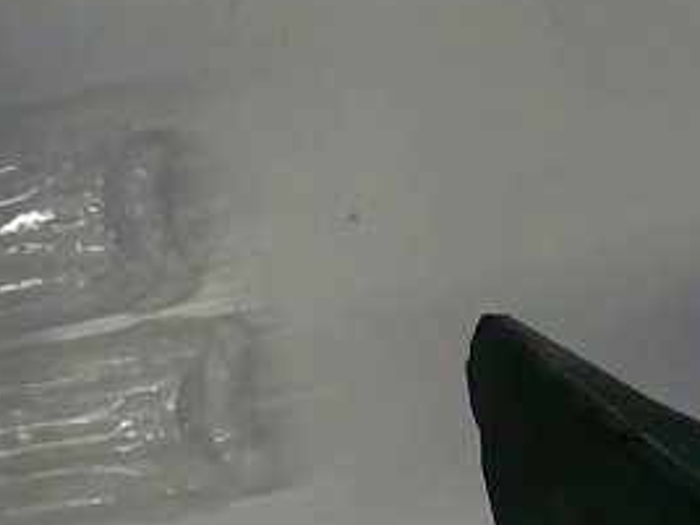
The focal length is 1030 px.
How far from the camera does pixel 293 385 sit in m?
0.352

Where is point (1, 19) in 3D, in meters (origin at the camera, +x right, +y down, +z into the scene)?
(-0.129, -0.090, 0.363)

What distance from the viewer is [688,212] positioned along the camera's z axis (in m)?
0.345

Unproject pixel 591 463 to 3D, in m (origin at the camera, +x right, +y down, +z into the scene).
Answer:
(0.023, 0.019, 0.104)

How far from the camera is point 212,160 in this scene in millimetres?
356

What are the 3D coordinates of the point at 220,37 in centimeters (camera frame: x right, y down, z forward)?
(-4.6, -8.0, 35.7)

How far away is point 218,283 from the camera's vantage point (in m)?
0.355

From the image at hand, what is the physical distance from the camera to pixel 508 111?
0.350 m

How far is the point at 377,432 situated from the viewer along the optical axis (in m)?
0.350

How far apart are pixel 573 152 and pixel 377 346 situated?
91 millimetres

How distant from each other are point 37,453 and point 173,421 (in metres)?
0.051

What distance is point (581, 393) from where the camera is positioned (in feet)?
0.372

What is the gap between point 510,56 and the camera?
350 millimetres

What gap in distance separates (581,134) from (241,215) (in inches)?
4.57

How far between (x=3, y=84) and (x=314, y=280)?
0.135 m

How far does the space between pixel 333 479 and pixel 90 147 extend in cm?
14.3

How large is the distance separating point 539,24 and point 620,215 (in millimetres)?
69

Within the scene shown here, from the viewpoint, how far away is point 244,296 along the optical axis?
35.4 centimetres
